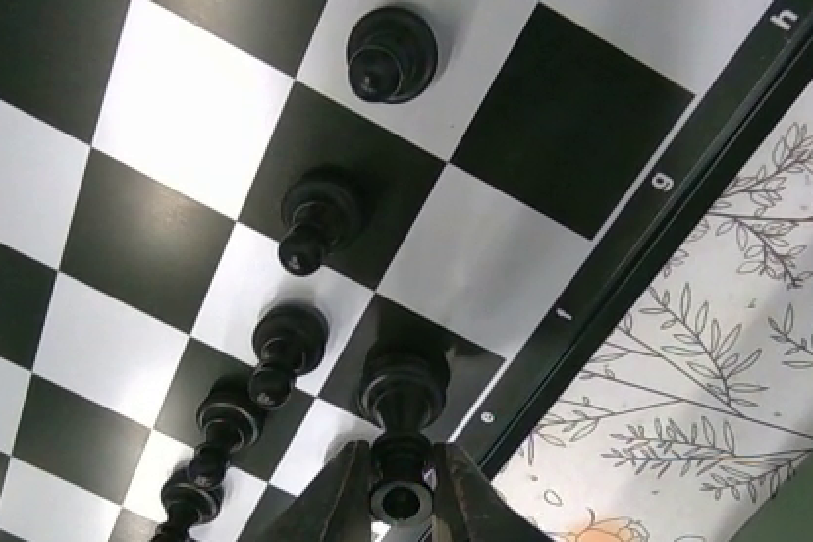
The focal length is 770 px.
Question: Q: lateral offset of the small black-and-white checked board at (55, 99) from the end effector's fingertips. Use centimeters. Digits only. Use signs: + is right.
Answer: -6.5

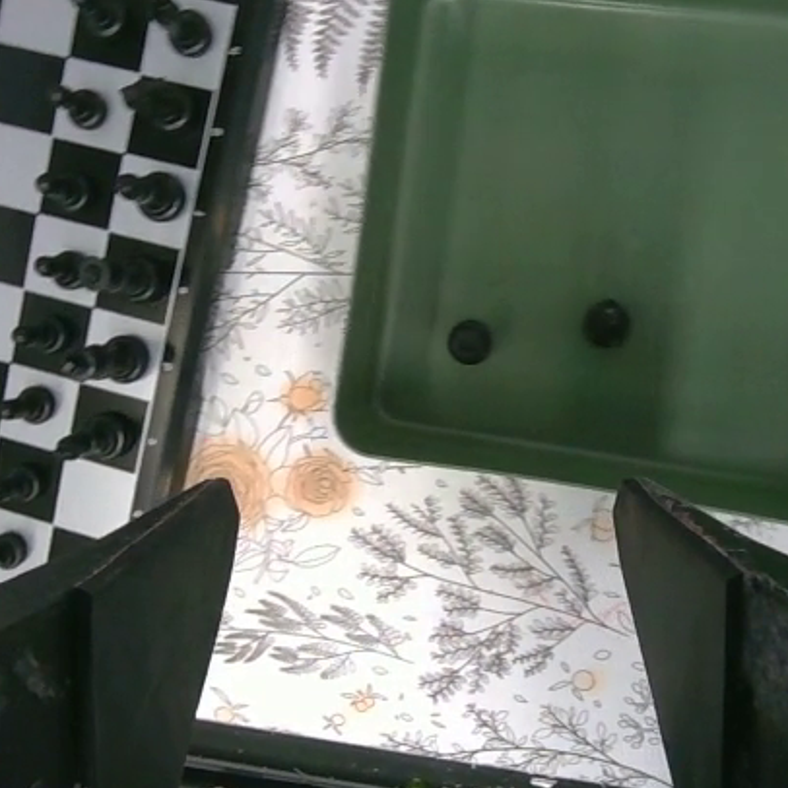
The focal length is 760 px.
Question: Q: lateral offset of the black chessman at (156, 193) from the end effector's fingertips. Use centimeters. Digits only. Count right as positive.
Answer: -10.3

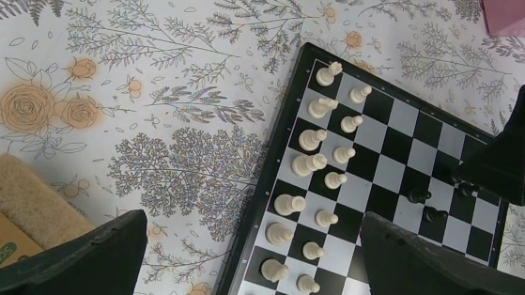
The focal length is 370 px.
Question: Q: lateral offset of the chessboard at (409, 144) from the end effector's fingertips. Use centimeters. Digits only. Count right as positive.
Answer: 16.1

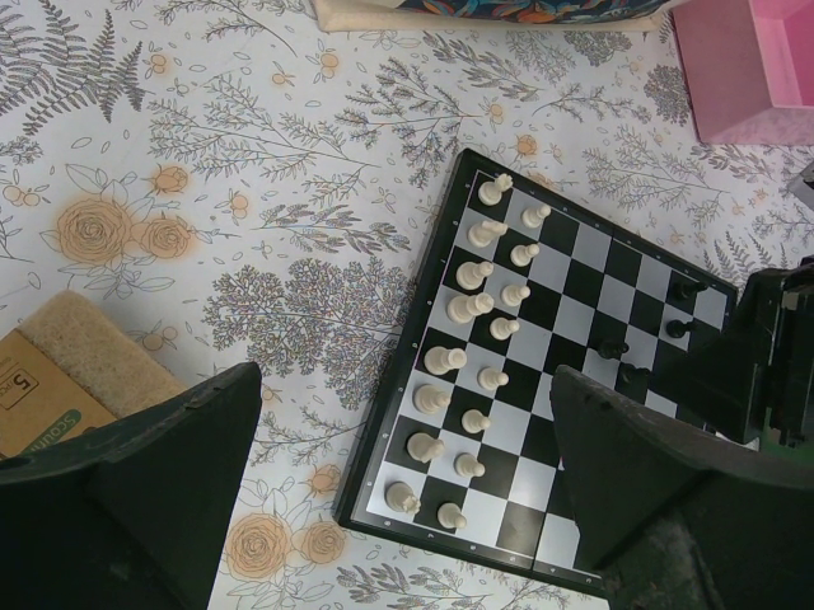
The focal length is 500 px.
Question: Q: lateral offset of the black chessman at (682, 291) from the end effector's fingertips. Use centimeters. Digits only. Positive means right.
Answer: 23.2

